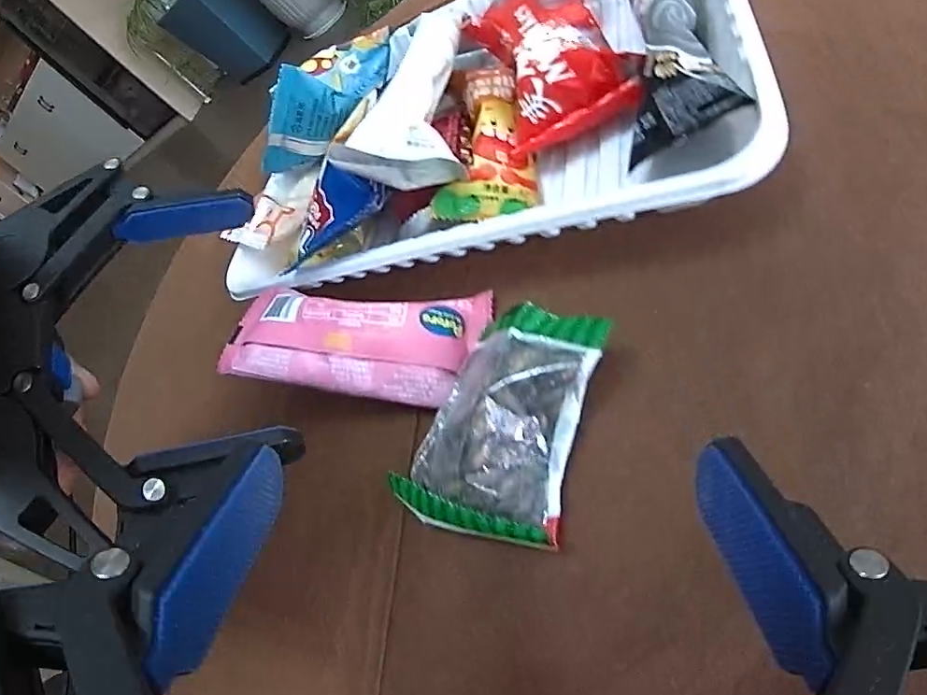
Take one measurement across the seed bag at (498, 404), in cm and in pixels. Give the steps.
Real size ≈ 8.2 cm
Edges: (468, 532), (523, 304)
Apparent size = sqrt((523 - 468)^2 + (532 - 304)^2) = 235 px
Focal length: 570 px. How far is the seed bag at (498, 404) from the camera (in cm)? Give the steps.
Depth = focal length * real size / apparent size = 570 * 8.2 / 235 = 19.9 cm
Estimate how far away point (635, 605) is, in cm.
14.6
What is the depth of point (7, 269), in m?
0.133
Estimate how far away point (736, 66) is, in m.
0.191
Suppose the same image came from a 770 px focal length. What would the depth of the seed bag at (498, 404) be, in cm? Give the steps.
Depth = focal length * real size / apparent size = 770 * 8.2 / 235 = 26.9 cm
